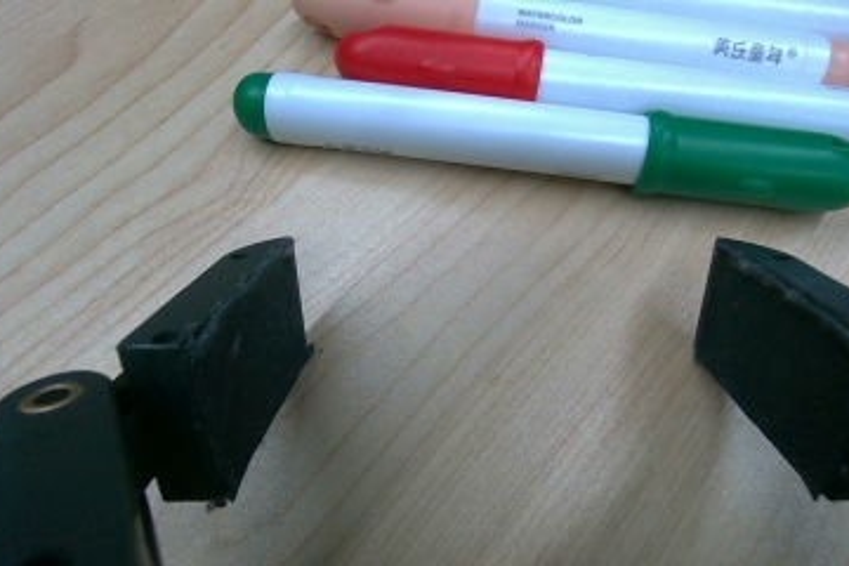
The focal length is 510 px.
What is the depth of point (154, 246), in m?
0.11
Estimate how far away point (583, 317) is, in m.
0.10
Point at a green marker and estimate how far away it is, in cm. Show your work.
Position in the image: (758, 166)
Endpoints: (550, 173), (557, 107)
Span in pixels = sqrt((557 - 550)**2 + (173 - 107)**2) = 66 px
Actual span ~ 1.3 cm
Depth = focal length * actual span / span in pixels = 510 * 1.3 / 66 = 10.0 cm
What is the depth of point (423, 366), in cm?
9.9
